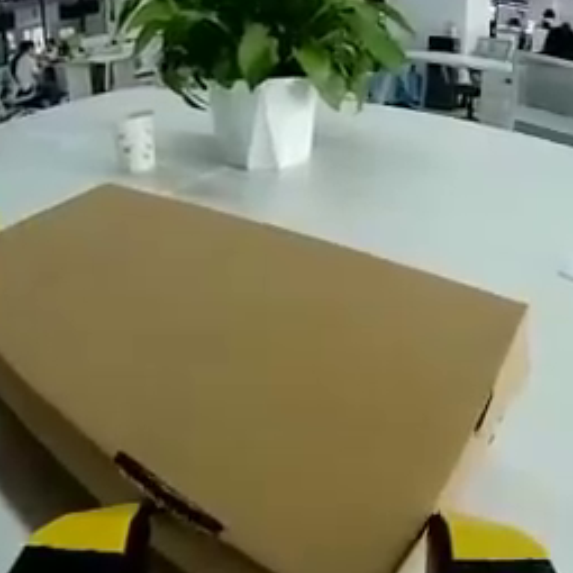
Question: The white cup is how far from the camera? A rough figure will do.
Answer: 62 cm

